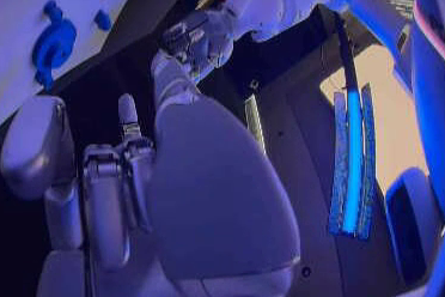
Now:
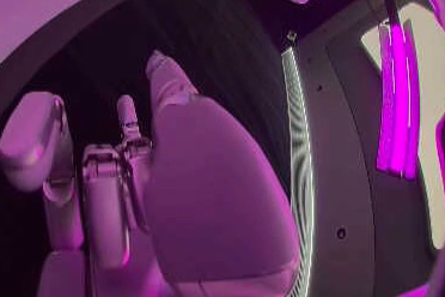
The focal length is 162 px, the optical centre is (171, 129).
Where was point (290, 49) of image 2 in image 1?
[252, 97]
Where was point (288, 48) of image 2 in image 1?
[251, 96]
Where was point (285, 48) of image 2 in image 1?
[247, 96]
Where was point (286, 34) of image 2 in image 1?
[249, 83]
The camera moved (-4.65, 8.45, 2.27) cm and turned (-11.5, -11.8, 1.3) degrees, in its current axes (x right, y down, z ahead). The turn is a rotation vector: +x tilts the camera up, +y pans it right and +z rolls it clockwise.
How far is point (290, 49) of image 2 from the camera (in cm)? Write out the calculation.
In image 1: (252, 97)
Lens distortion: too large to triangulate
Depth ≈ 223.5 cm
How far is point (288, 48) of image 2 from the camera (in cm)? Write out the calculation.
In image 1: (251, 96)
Lens distortion: too large to triangulate
Depth ≈ 225.6 cm
